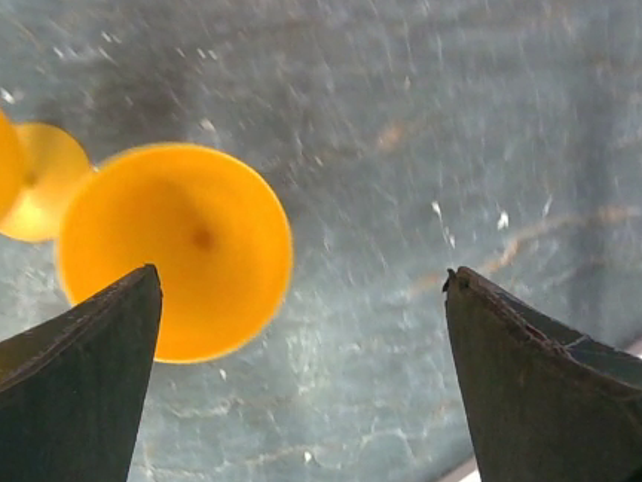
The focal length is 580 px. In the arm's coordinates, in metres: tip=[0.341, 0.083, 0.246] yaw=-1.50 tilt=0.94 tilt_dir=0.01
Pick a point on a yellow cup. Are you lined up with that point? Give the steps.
Yellow cup: pixel (185, 209)
Going straight down, the gripper lands at: (287, 275)
Gap right in the image ≈ -0.047 m
Gap up in the image ≈ 0.030 m
Image right, in the arm's axes = (cos(yaw), sin(yaw)) = (cos(-1.50), sin(-1.50)) = (0.071, -0.997)
Image up, in the arm's axes = (-sin(yaw), cos(yaw)) = (0.997, 0.071)
Move = gap right * image right + gap up * image up = -0.047 * (0.071, -0.997) + 0.030 * (0.997, 0.071) = (0.027, 0.049) m
Goal = tip + move = (0.341, 0.083) + (0.027, 0.049) = (0.368, 0.132) m
Distance to move = sqrt(0.027^2 + 0.049^2) = 0.056 m
Lined up (within 0.02 m)? 0.056 >= 0.02, so no
